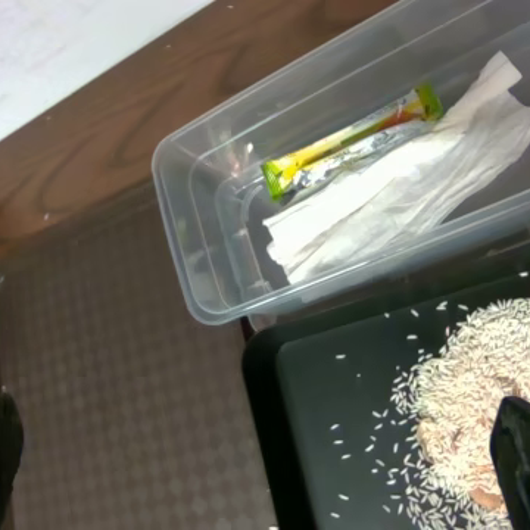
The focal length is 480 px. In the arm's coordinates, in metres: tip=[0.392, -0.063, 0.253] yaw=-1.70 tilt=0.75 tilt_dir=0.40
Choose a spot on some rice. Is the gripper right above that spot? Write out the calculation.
Rice: pixel (505, 384)
Spot straight below the gripper: (415, 385)
Gap right in the picture ≈ 0.054 m
Gap up in the picture ≈ 0.001 m
Picture right, in the arm's axes = (cos(yaw), sin(yaw)) = (cos(-1.70), sin(-1.70)) = (-0.129, -0.992)
Picture up, in the arm's axes = (-sin(yaw), cos(yaw)) = (0.992, -0.129)
Move = gap right * picture right + gap up * picture up = 0.054 * (-0.129, -0.992) + 0.001 * (0.992, -0.129) = (-0.006, -0.054) m
New position = tip + move = (0.392, -0.063) + (-0.006, -0.054) = (0.386, -0.117) m
Distance to move = sqrt((-0.006)^2 + (-0.054)^2) = 0.054 m
Lined up (within 0.02 m)? 0.054 >= 0.02, so no
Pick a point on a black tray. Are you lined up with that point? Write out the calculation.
Black tray: pixel (329, 398)
Spot straight below the gripper: (415, 385)
Gap right in the picture ≈ -0.061 m
Gap up in the picture ≈ -0.011 m
Picture right, in the arm's axes = (cos(yaw), sin(yaw)) = (cos(-1.70), sin(-1.70)) = (-0.129, -0.992)
Picture up, in the arm's axes = (-sin(yaw), cos(yaw)) = (0.992, -0.129)
Move = gap right * picture right + gap up * picture up = -0.061 * (-0.129, -0.992) + (-0.011) * (0.992, -0.129) = (-0.003, 0.062) m
New position = tip + move = (0.392, -0.063) + (-0.003, 0.062) = (0.389, -0.001) m
Distance to move = sqrt((-0.003)^2 + 0.062^2) = 0.062 m
Lined up (within 0.02 m)? 0.062 >= 0.02, so no
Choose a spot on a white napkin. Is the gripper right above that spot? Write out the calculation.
White napkin: pixel (402, 199)
Spot straight below the gripper: (415, 385)
Gap right in the picture ≈ 0.000 m
Gap up in the picture ≈ 0.128 m
Picture right, in the arm's axes = (cos(yaw), sin(yaw)) = (cos(-1.70), sin(-1.70)) = (-0.129, -0.992)
Picture up, in the arm's axes = (-sin(yaw), cos(yaw)) = (0.992, -0.129)
Move = gap right * picture right + gap up * picture up = 0.000 * (-0.129, -0.992) + 0.128 * (0.992, -0.129) = (0.127, -0.017) m
New position = tip + move = (0.392, -0.063) + (0.127, -0.017) = (0.519, -0.080) m
Distance to move = sqrt(0.127^2 + (-0.017)^2) = 0.128 m
Lined up (within 0.02 m)? 0.128 >= 0.02, so no
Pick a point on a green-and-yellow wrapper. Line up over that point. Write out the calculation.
Green-and-yellow wrapper: pixel (348, 137)
Spot straight below the gripper: (415, 385)
Gap right in the picture ≈ -0.033 m
Gap up in the picture ≈ 0.173 m
Picture right, in the arm's axes = (cos(yaw), sin(yaw)) = (cos(-1.70), sin(-1.70)) = (-0.129, -0.992)
Picture up, in the arm's axes = (-sin(yaw), cos(yaw)) = (0.992, -0.129)
Move = gap right * picture right + gap up * picture up = -0.033 * (-0.129, -0.992) + 0.173 * (0.992, -0.129) = (0.176, 0.010) m
New position = tip + move = (0.392, -0.063) + (0.176, 0.010) = (0.568, -0.053) m
Distance to move = sqrt(0.176^2 + 0.010^2) = 0.176 m
Already lined up (within 0.02 m)? 0.176 >= 0.02, so no
